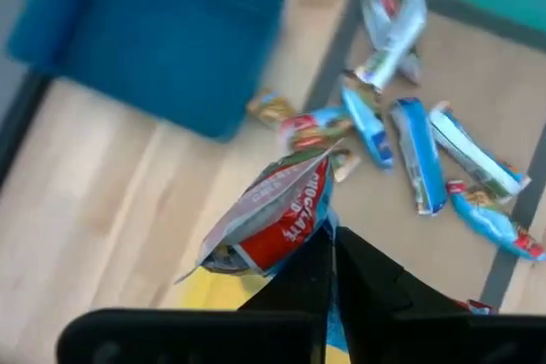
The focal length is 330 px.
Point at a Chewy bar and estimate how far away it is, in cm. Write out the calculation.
Location: (503, 181)
Endpoints: (433, 110), (517, 194)
Span in the image = √((517 − 433)² + (194 − 110)²) = 119 px
Physical span ≈ 13.2 cm
Depth = focal length × physical span / span in the image = 330 × 13.2 / 119 = 36.6 cm
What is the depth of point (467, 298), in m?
0.369
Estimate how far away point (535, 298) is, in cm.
36.7
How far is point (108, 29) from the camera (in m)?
0.405
